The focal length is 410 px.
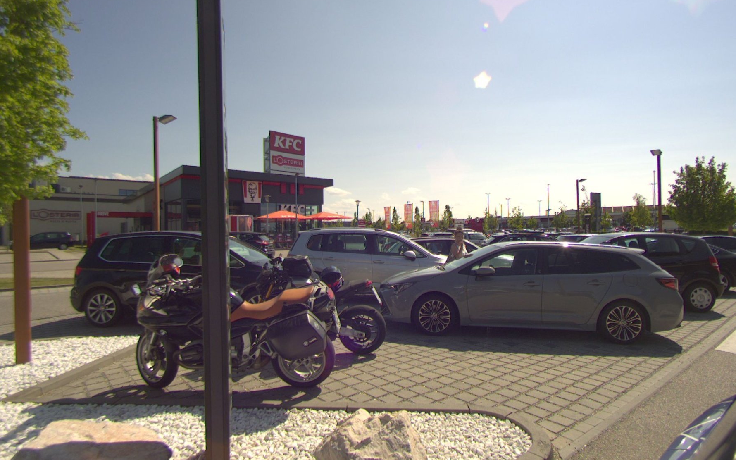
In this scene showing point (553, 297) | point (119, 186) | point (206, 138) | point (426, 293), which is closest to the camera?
point (206, 138)

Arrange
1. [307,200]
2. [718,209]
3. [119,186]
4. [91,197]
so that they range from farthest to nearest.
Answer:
[119,186]
[91,197]
[307,200]
[718,209]

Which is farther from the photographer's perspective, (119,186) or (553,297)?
(119,186)

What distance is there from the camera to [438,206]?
64.2m

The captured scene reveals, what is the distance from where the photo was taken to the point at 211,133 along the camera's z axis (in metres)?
2.28

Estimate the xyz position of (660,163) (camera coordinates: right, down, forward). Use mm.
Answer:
(16437, -3614, 23270)

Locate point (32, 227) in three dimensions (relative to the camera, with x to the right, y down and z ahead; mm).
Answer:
(-3803, -22, 4607)

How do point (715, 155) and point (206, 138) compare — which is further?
point (715, 155)

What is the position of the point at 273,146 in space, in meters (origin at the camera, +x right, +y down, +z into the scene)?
(-17.37, -14.77, 74.98)

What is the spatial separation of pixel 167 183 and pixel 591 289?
37.5m

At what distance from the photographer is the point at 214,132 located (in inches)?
90.1

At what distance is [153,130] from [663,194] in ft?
85.4

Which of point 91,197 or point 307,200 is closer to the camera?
point 307,200

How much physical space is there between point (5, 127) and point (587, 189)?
1919 inches

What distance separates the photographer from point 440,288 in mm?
6198

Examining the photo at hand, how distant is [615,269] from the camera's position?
600cm

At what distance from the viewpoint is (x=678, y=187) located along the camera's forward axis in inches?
873

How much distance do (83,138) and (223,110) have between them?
1.62 m

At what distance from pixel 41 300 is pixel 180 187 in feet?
85.0

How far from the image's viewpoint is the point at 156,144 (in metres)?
16.0

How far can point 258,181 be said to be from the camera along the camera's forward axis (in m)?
38.4

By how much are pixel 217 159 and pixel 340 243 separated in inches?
277

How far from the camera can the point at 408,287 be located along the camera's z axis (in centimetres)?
637
